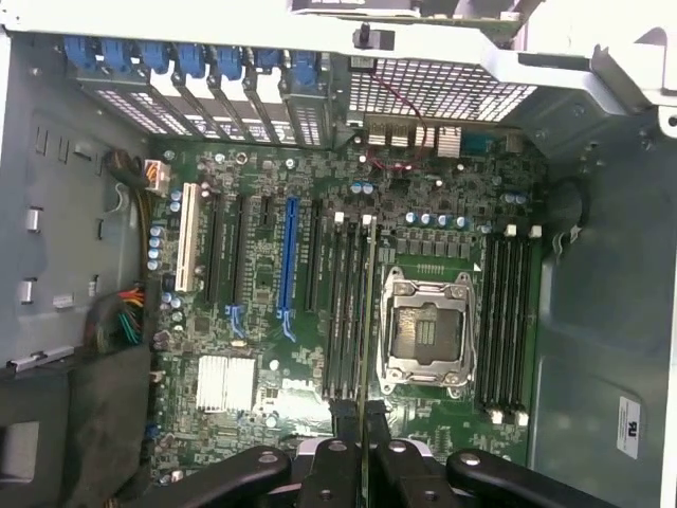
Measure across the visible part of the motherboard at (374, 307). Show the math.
True size ≈ 31.0 cm
Edge pixels: (156, 312), (536, 305)
Size in the image = √((536 - 156)² + (312 - 305)²) = 380 px
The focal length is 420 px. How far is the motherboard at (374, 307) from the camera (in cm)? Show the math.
Distance from the camera = focal length × true size / size in the image = 420 × 31.0 / 380 = 34.3 cm
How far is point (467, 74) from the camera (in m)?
0.234
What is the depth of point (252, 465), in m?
0.088
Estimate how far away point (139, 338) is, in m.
0.316
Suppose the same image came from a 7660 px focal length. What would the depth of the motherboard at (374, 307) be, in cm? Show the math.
Distance from the camera = focal length × true size / size in the image = 7660 × 31.0 / 380 = 624.9 cm
